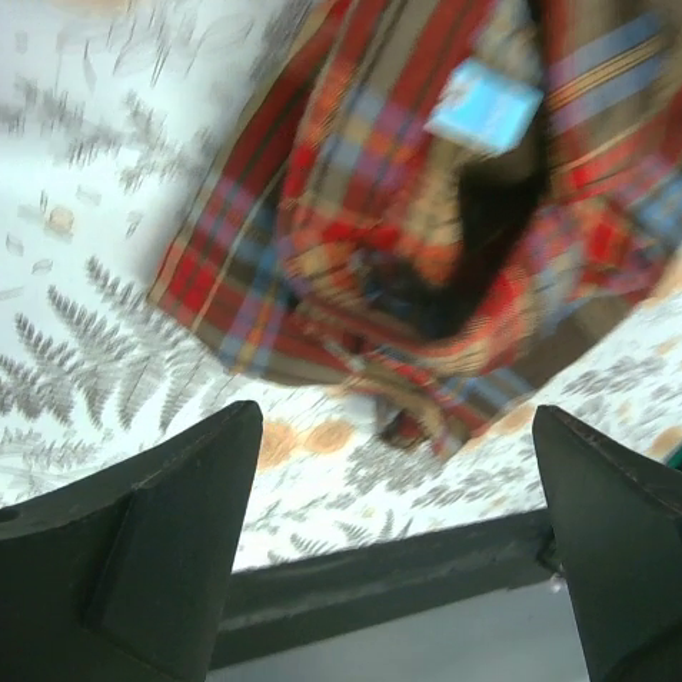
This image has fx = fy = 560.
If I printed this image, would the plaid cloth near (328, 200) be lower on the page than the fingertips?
No.

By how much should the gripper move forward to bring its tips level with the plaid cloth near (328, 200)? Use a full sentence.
In the gripper's forward direction, the gap from the tips to the plaid cloth near (328, 200) measures 67 millimeters.

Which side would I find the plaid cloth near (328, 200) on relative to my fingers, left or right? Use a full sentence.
Aligning the TCP with the plaid cloth near (328, 200) requires a shift to the left.

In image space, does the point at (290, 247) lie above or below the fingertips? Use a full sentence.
In the photo, the point at (290, 247) is above the fingertips.

